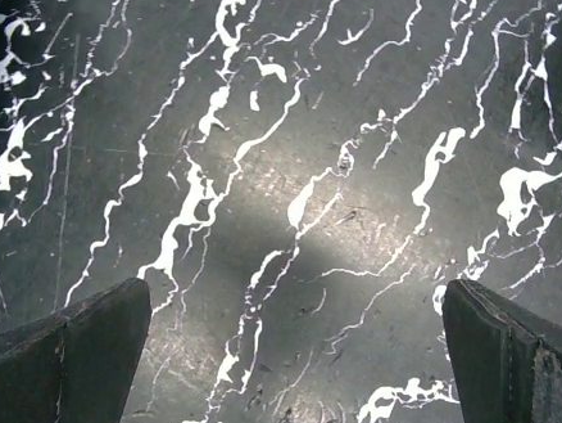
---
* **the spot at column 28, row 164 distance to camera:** 0.287 metres
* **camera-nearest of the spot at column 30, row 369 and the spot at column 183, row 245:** the spot at column 30, row 369
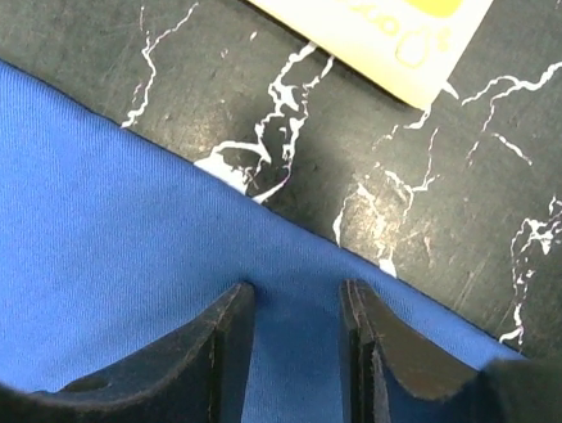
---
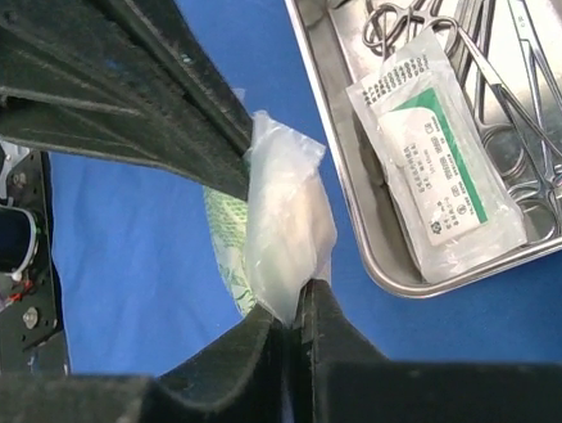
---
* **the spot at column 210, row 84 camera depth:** 0.124 metres
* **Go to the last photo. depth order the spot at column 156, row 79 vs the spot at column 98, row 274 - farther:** the spot at column 98, row 274
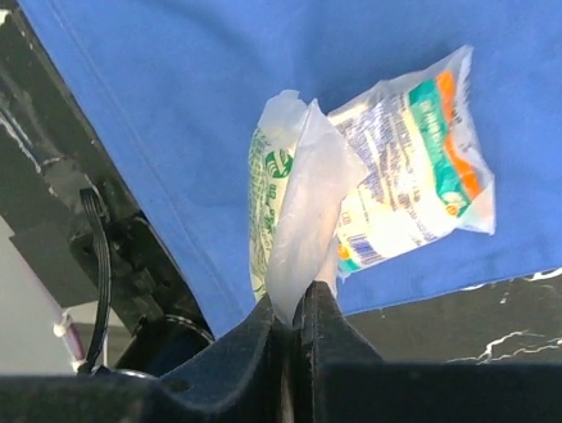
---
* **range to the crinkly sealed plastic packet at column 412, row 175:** 0.228 metres
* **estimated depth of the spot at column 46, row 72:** 0.290 metres
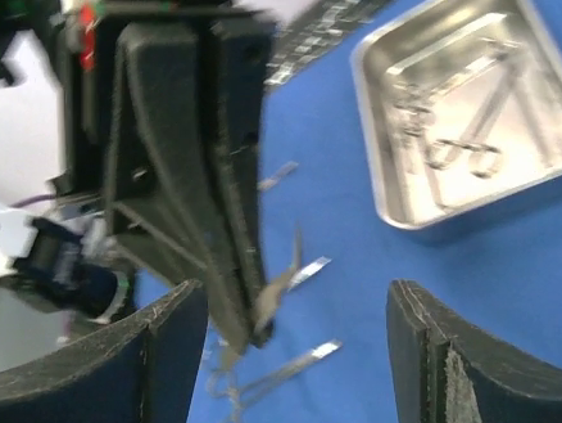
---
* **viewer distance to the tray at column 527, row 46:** 0.428 metres
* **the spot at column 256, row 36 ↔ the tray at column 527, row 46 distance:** 0.347 metres
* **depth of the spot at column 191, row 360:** 0.129 metres
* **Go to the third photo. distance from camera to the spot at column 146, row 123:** 0.129 metres
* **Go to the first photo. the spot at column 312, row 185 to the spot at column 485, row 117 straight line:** 0.111 metres
